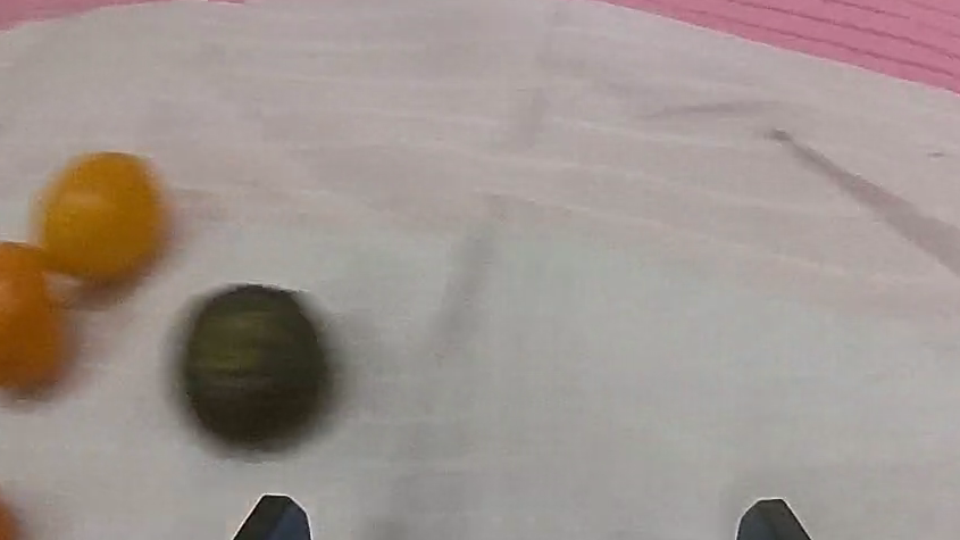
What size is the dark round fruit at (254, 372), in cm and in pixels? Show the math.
Actual size ≈ 3.5 cm
Opposite edges: (242, 448), (269, 286)
Apparent size = sqrt((269 - 242)^2 + (448 - 286)^2) = 164 px
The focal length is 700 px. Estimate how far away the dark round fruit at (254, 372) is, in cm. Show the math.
Distance = focal length * actual size / apparent size = 700 * 3.5 / 164 = 14.9 cm
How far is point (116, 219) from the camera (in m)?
0.161
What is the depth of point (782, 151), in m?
0.191
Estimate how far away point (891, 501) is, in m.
0.135
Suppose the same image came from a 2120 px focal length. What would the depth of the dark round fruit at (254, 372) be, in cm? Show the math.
Distance = focal length * actual size / apparent size = 2120 * 3.5 / 164 = 45.2 cm
